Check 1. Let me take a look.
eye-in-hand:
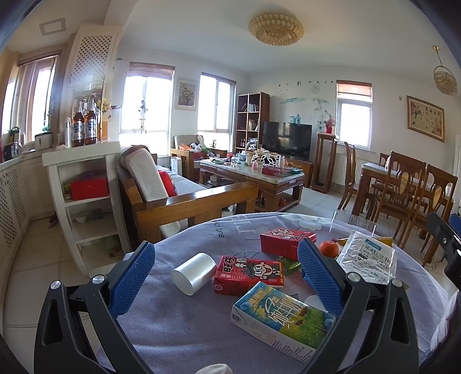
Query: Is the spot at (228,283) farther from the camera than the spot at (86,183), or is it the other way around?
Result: spot at (86,183)
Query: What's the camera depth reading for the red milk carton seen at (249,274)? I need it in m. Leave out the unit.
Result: 0.19
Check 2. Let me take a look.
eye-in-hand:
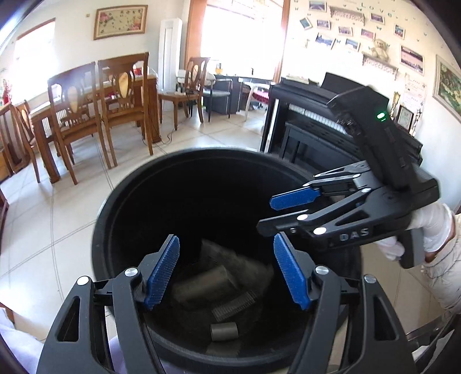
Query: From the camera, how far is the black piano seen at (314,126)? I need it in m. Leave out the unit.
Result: 1.29
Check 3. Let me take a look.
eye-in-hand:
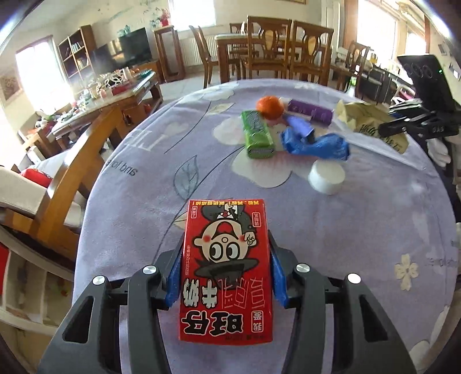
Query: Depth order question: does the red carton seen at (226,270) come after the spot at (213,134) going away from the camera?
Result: Nope
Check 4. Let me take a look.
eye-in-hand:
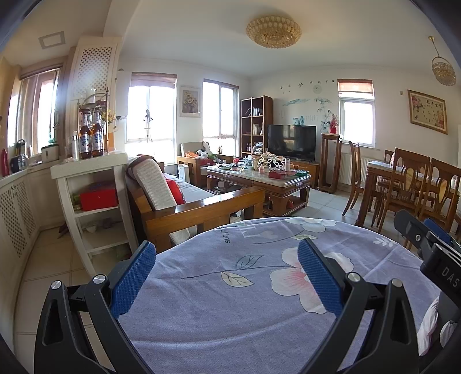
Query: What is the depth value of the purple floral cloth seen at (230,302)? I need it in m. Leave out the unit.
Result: 0.20
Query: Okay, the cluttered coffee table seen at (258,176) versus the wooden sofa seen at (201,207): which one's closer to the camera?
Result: wooden sofa
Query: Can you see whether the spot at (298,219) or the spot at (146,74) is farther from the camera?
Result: spot at (146,74)
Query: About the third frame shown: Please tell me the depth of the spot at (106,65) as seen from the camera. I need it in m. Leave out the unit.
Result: 2.16
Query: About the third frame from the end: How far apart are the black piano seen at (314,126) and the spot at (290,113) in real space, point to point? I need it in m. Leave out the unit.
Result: 0.28
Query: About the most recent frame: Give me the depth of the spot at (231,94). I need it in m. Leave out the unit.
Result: 4.01
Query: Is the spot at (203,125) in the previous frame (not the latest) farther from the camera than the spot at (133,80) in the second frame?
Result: Nope
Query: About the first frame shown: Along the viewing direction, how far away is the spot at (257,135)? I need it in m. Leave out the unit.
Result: 4.02
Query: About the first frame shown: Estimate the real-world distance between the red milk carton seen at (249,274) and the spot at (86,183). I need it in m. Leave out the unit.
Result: 0.98
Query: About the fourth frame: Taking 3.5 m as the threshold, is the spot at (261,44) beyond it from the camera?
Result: Nope
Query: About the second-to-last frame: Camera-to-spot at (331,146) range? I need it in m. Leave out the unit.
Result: 0.15
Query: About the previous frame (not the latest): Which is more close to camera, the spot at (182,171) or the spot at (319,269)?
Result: spot at (319,269)
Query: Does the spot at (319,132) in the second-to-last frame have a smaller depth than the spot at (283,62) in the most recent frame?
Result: Yep
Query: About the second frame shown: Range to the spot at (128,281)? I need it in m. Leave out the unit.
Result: 0.06
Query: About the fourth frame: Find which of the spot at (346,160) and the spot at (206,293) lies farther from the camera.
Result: spot at (346,160)
